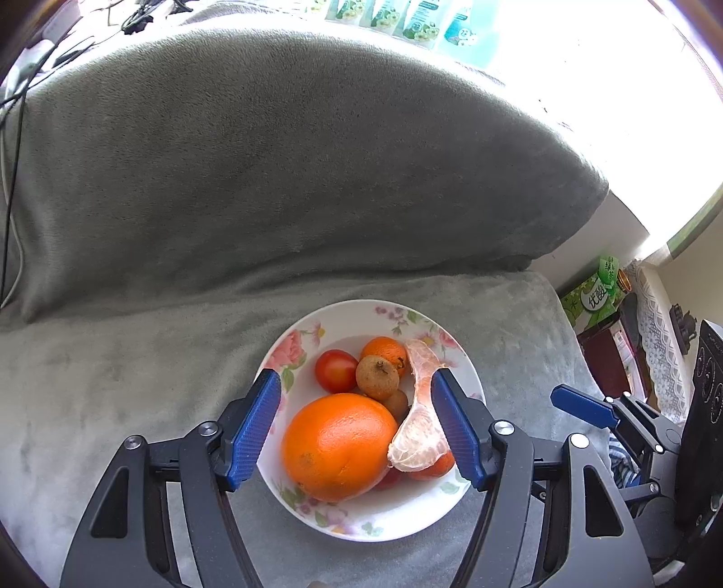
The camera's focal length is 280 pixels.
Operator: I want to know how far the red tomato at (335, 371) is from the peeled pomelo segment at (420, 407). (in cm)
Robot: 6.2
Operator: Could you tell me how far apart the grey sofa backrest at (271, 158) and the brown longan at (377, 378) really are in cm?
Robot: 14.8
Operator: The red tomato at (335, 371) and the peeled pomelo segment at (420, 407): which of them is farther from the lens?
Robot: red tomato
Operator: The brown longan at (377, 378) — depth in cm?
Robot: 16.6
Operator: Let me know the depth of the floral white plate at (344, 317). (in cm)
Robot: 20.9
Operator: What's the range from the camera to the grey sofa backrest at (271, 158) in cm?
Robot: 14.5
